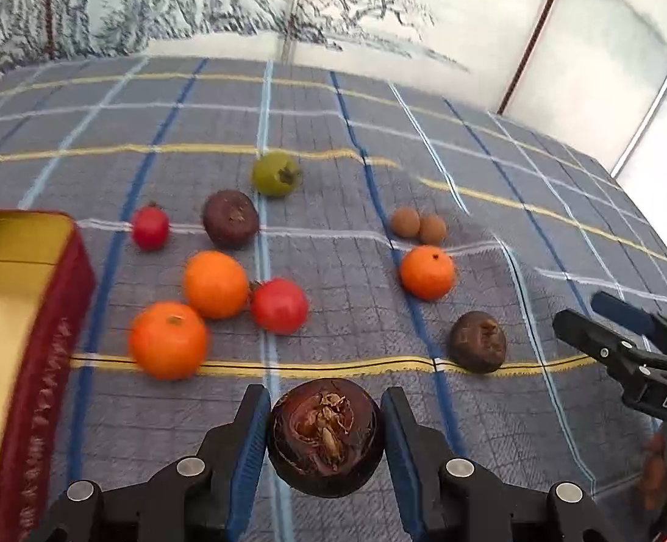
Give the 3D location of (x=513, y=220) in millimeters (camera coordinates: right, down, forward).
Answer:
(197, -58, 376)

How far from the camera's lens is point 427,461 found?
76 millimetres

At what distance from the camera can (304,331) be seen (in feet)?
0.73

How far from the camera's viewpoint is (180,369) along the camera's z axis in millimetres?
165

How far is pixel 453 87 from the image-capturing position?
0.72m

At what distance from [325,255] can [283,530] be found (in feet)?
0.59

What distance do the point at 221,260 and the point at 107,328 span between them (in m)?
0.08

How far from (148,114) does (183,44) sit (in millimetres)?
361

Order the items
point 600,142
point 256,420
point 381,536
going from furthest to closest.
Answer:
point 600,142
point 381,536
point 256,420

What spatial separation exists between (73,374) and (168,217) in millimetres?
136

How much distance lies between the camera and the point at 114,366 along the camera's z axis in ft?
0.57

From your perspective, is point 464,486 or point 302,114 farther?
point 302,114

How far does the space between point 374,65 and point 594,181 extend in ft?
1.64

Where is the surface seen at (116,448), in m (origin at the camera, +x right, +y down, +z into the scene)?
(-0.107, 0.085, 0.146)

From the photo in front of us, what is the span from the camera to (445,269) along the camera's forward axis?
24.8cm

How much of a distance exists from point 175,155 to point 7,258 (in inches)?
6.98

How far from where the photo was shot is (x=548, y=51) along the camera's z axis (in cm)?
63.9

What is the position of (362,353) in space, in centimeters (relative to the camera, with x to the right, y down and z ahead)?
(1.7, 4.8, 21.6)

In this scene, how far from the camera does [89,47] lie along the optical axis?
0.53 metres

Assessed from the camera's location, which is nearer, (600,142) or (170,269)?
(170,269)

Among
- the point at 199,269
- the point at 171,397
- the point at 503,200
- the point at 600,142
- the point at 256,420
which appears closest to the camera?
the point at 256,420

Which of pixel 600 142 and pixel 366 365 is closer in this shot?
pixel 366 365

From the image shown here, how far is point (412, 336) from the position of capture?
233 mm
